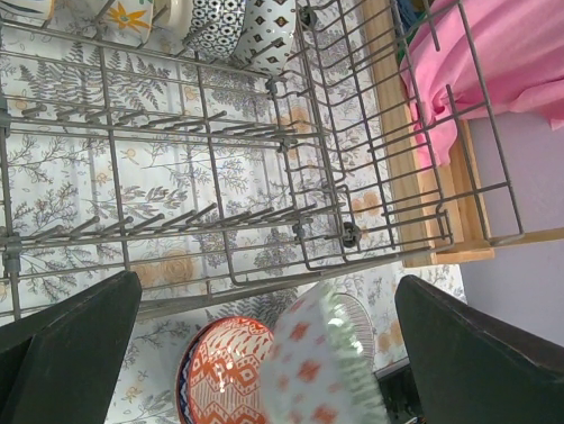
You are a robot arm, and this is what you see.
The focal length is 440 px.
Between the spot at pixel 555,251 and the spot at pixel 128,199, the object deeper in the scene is the spot at pixel 555,251.
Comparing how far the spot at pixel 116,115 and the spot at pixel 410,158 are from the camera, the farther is the spot at pixel 410,158.
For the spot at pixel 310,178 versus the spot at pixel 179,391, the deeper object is the spot at pixel 310,178.
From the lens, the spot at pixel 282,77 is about 59.7cm away.
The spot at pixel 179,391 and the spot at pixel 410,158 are 52.2cm apart.
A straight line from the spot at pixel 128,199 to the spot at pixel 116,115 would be 8.8cm long.
